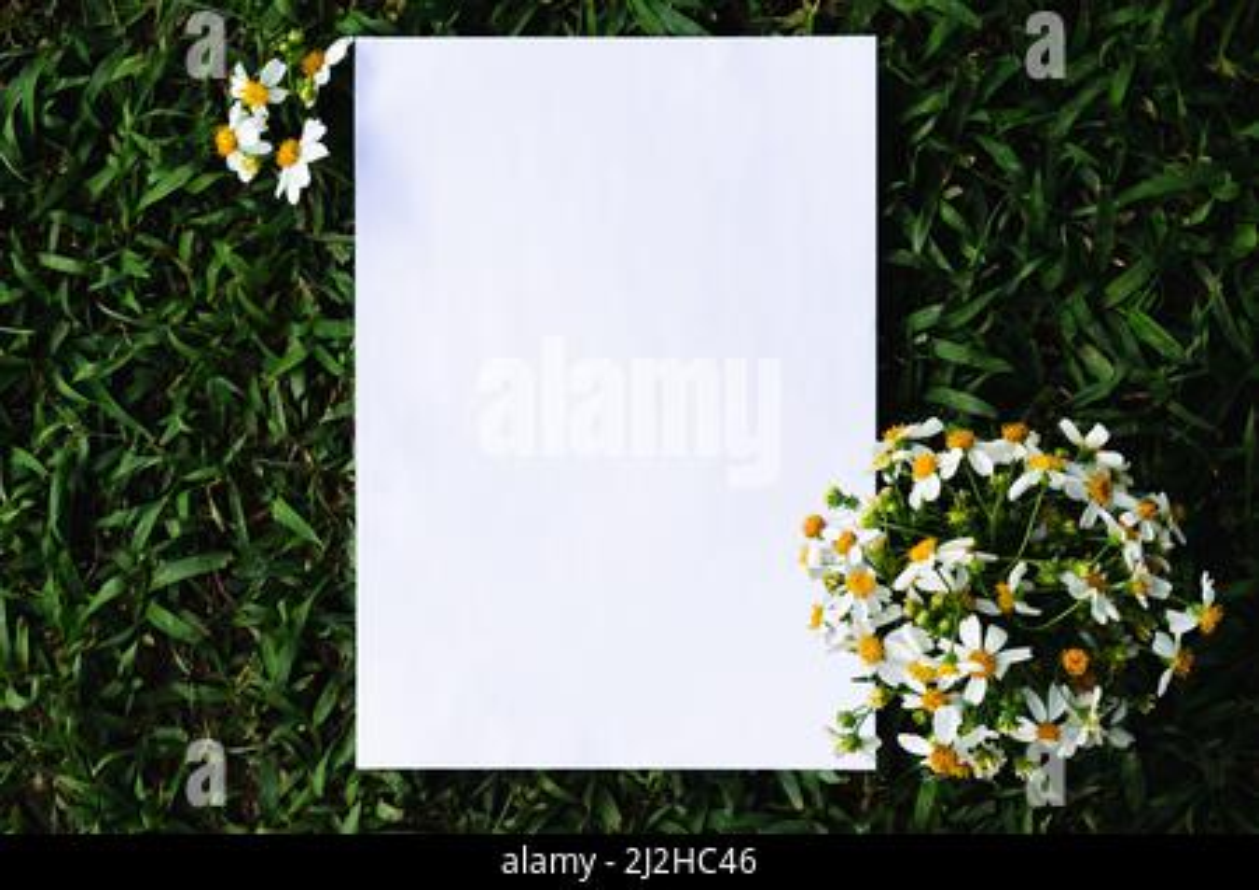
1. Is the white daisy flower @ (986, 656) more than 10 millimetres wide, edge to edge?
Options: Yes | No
Yes
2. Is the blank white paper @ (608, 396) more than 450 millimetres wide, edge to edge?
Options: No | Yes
No
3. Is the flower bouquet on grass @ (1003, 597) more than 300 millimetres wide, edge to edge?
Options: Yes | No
No
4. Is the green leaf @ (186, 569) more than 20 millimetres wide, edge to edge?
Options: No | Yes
No
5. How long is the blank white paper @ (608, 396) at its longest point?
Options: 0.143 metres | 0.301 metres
0.301 metres
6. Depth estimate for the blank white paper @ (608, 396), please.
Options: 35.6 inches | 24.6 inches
35.6 inches
